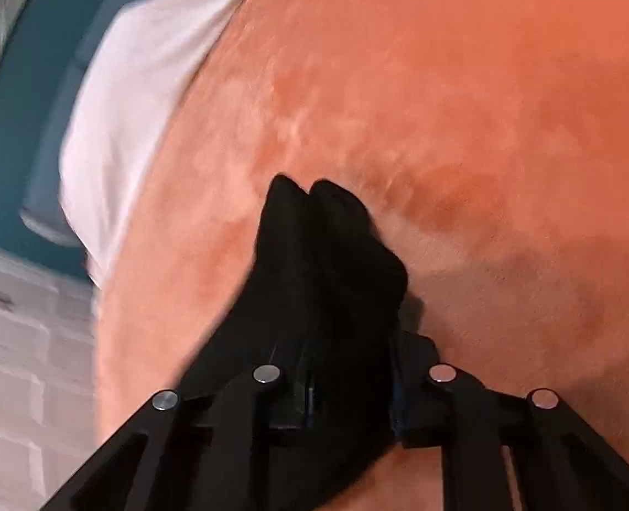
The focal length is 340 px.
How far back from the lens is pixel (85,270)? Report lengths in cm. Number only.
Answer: 198.6
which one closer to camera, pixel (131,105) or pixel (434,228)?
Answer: pixel (434,228)
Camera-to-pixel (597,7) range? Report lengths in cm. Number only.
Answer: 6.7
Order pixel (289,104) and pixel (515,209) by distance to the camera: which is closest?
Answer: pixel (515,209)
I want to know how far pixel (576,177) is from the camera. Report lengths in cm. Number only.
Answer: 7.8
